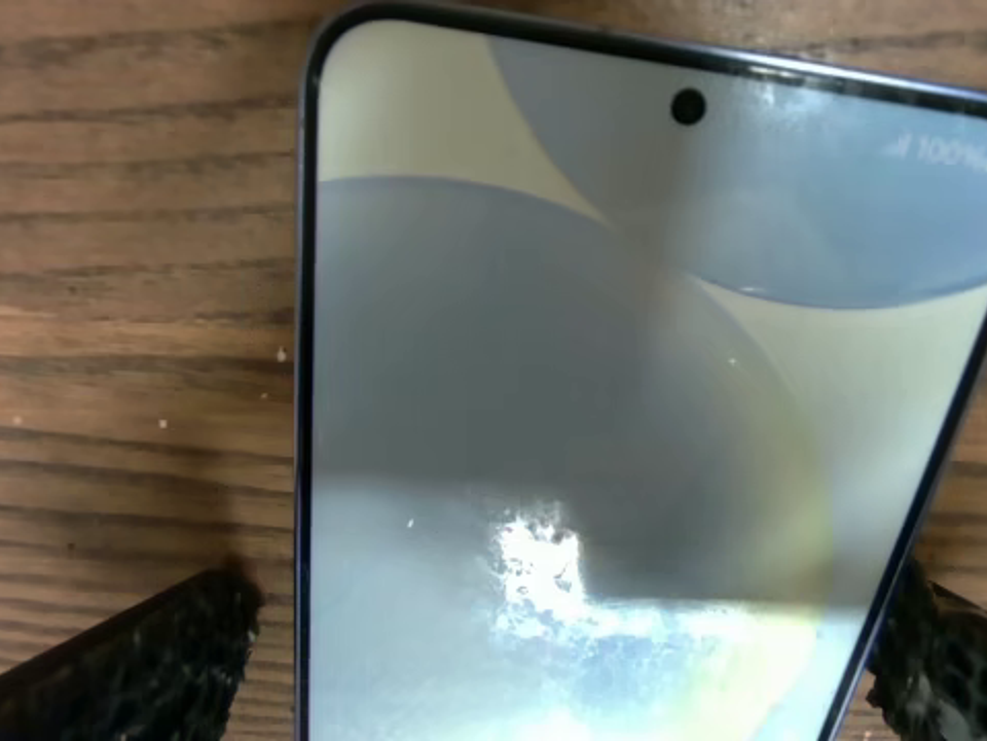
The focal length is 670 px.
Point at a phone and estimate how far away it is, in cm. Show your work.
Pixel: (667, 248)
Edge pixels: (300, 370), (974, 379)
Apparent size = √((974 − 300)² + (379 − 370)²) = 674 px
Actual size ≈ 8.0 cm
Distance = focal length × actual size ÷ apparent size = 670 × 8.0 ÷ 674 = 8.0 cm
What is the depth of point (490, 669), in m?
0.09
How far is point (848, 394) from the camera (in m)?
0.08
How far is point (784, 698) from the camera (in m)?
0.10
